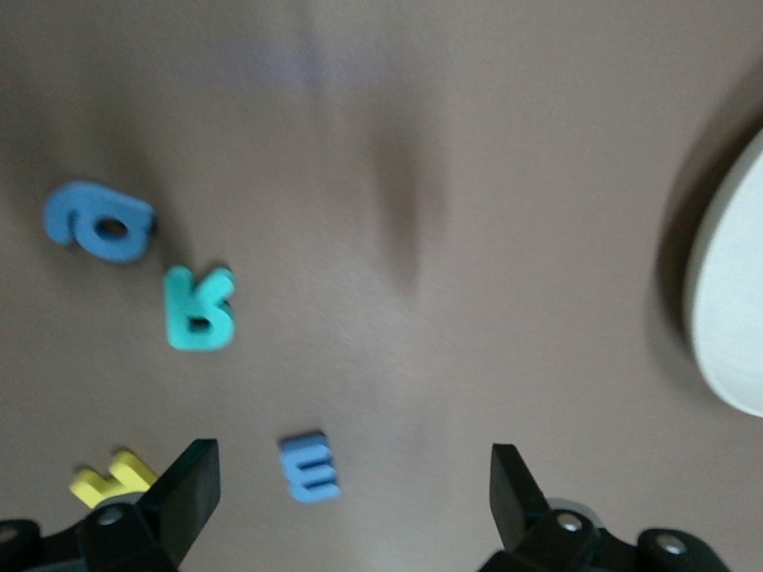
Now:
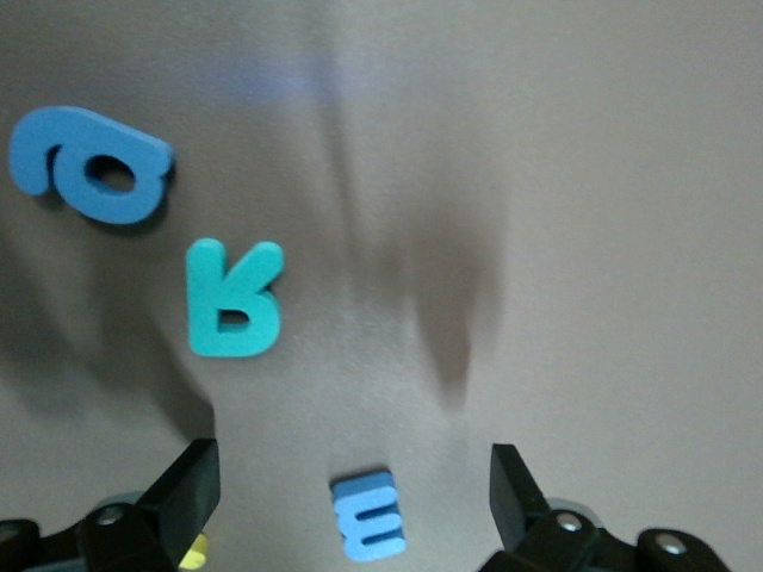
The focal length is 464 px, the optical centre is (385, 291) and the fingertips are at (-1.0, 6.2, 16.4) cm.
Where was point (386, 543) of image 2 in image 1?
[323, 489]
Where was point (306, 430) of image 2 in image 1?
[259, 401]
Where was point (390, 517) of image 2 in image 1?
[326, 469]
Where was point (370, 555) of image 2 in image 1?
[310, 498]
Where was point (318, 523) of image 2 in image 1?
[268, 471]
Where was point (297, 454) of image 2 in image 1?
[252, 420]
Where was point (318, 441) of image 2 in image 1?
[268, 410]
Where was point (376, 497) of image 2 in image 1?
[314, 454]
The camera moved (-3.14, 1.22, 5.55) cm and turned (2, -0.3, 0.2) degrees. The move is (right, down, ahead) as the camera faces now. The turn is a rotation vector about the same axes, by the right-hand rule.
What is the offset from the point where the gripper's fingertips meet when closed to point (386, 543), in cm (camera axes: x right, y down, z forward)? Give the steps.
Match in image 1: (323, 489)
Lens distortion: small
Corrected for the turn = (323, 489) rotated by (-2, 0.3, -0.2) degrees = (325, 509)
Disparity in x = 325 - 386 = -61 px
Pixels from centre = 325 - 385 = -60 px
Depth = (focal length × move right - pixels from centre × move ahead) / disparity = (464 × (-3.14) - (-60) × 5.55) / (-61) = (-1456.96 - (-333)) / (-61) = -1123.96 / (-61) = 18.4 cm
Right of the camera ≈ 0.1 cm
Down from the camera ≈ 10.1 cm
Offset = (right, down, depth) - fingertips = (0.1, 10.1, 18.4) - (-1.0, 6.2, 16.4) = (1.1, 3.9, 2.0) cm
If I closed now, would that point be between the fingertips? no
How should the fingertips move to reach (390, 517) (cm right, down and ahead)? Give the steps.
Match in image 1: (326, 469)
Lens distortion: small
Corrected for the turn = (326, 469) rotated by (-2, 0.3, -0.2) degrees = (328, 488)
Disparity in x = 328 - 390 = -62 px
Pixels from centre = 328 - 385 = -57 px
Depth = (focal length × move right - pixels from centre × move ahead) / disparity = (464 × (-3.14) - (-57) × 5.55) / (-62) = (-1456.96 - (-316.35)) / (-62) = -1140.61 / (-62) = 18.4 cm
Right of the camera = (x - centre x) × depth / focal length = (390 - 385) × 18.4 / 464 = 0.2 cm
Down from the camera = (y - centre y) × depth / focal length = (517 - 291) × 18.4 / 464 = 9.0 cm
Offset = (right, down, depth) - fingertips = (0.2, 9.0, 18.4) - (-1.0, 6.2, 16.4) = (1.2, 2.8, 2.0) cm
If I closed now, would that point be between the fingertips? no
